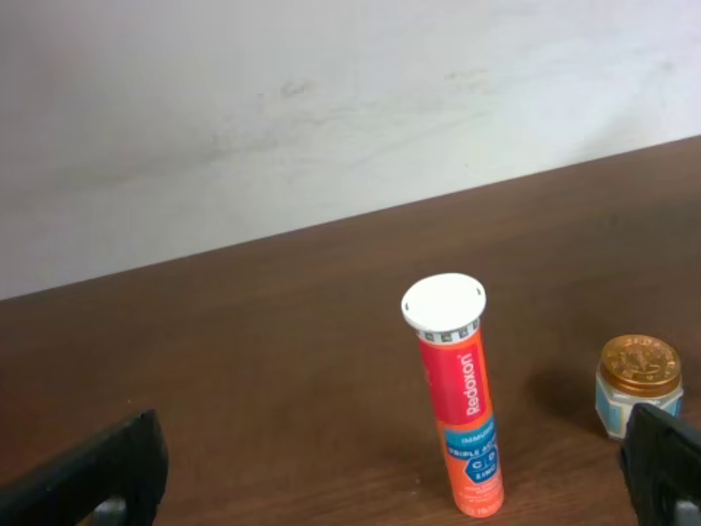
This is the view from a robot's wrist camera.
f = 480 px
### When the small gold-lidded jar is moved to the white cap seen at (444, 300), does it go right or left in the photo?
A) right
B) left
B)

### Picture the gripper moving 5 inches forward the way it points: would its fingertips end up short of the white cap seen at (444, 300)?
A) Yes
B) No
B)

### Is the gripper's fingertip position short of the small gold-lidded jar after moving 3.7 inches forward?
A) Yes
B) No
A)

